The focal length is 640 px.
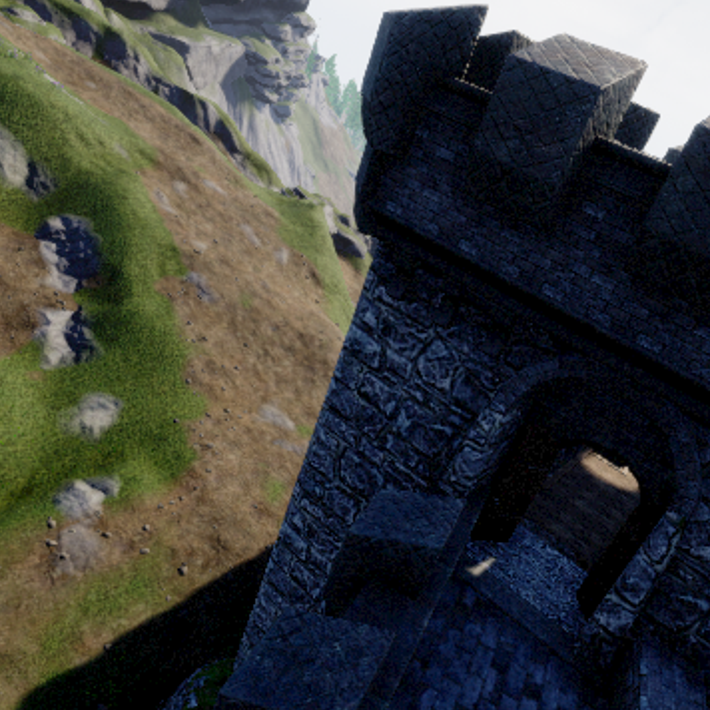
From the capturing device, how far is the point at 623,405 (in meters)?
10.2

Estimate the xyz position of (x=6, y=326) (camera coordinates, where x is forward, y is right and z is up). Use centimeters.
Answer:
(3118, -1631, 121)

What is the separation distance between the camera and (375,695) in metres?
6.90

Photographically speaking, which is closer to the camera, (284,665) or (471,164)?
(284,665)

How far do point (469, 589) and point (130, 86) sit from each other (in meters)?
50.9

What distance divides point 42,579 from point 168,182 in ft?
98.3

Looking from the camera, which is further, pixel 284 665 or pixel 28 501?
pixel 28 501

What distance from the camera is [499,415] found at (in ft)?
33.5

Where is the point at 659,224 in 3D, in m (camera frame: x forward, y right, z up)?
(7.59, 3.63, 1.53)

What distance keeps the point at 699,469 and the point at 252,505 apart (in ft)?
63.2

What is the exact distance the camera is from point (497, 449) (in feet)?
36.2

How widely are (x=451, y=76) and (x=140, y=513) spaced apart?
763 inches

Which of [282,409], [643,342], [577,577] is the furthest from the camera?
[282,409]

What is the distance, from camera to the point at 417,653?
894 cm

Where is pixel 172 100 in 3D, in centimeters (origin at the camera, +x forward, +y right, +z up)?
(5996, -1602, 2227)

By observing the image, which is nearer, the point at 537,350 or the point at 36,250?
the point at 537,350

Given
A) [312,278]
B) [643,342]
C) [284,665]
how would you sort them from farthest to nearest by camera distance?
[312,278] > [643,342] > [284,665]

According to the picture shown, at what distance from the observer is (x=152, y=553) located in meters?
22.0

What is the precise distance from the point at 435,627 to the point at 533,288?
17.5ft

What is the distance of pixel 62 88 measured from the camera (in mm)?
44770

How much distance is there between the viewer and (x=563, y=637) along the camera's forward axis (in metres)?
10.0

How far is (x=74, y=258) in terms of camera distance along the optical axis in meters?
35.4

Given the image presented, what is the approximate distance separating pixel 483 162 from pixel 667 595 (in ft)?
22.4
